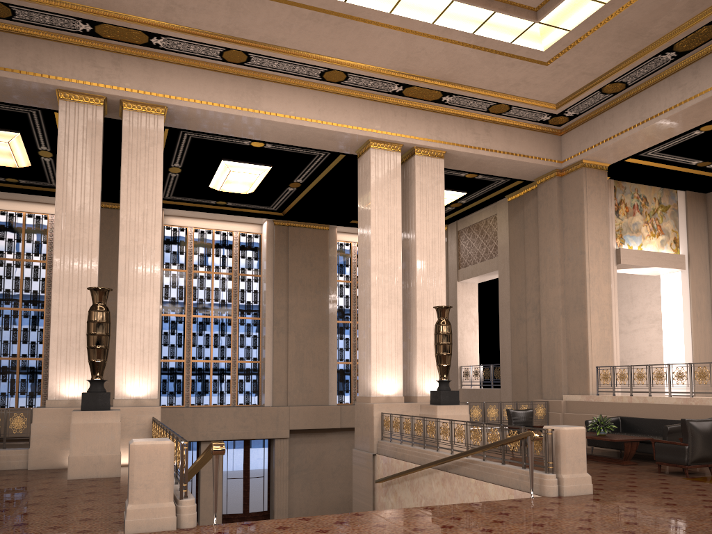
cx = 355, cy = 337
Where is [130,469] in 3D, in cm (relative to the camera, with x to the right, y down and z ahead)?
(-205, 120, 556)

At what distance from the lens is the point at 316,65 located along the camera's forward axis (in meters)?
11.3

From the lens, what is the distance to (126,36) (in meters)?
10.4

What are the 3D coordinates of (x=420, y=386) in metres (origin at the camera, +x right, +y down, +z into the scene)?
(1.33, 1.02, 12.62)

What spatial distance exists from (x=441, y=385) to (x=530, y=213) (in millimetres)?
6392

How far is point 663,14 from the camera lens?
32.6ft

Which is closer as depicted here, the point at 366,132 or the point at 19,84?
the point at 19,84

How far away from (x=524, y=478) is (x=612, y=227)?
9.50 meters

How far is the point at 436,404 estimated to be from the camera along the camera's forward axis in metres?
11.3

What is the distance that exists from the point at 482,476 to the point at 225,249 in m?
12.6

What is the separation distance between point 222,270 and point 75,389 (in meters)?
8.93

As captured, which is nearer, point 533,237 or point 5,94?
point 5,94

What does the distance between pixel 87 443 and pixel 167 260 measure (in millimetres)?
10187

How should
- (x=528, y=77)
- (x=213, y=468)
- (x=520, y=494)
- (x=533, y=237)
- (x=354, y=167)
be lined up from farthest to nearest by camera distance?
(x=533, y=237) > (x=354, y=167) > (x=528, y=77) > (x=520, y=494) > (x=213, y=468)

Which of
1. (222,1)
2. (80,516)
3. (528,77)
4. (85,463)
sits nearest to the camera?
(80,516)

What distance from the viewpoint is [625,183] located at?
1524cm

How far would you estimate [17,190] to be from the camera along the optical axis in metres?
16.0

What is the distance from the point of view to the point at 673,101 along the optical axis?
11426 millimetres

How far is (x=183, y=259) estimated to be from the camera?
59.9ft

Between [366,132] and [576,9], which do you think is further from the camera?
[366,132]

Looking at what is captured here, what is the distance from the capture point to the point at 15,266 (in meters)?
16.6

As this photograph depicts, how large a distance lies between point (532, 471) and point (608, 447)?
188 inches

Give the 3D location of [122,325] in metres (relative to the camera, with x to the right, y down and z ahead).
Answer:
(-4.02, -0.21, 10.56)
